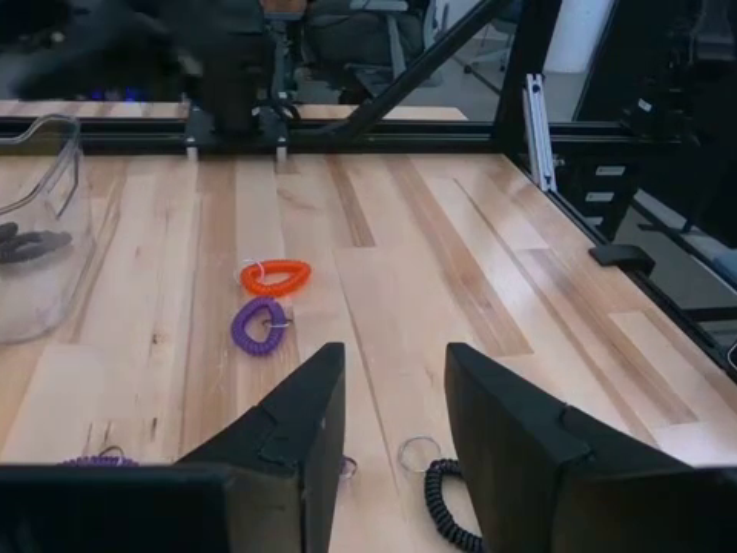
Question: One statement says the purple keychain near x=255, y=347 is right of the image centre; another says it is left. Which should be rejected, the second or the first?
Answer: the first

Question: Would panning the wrist camera slightly right bring the purple keychain near x=255, y=347 nearer the image centre?
Answer: no

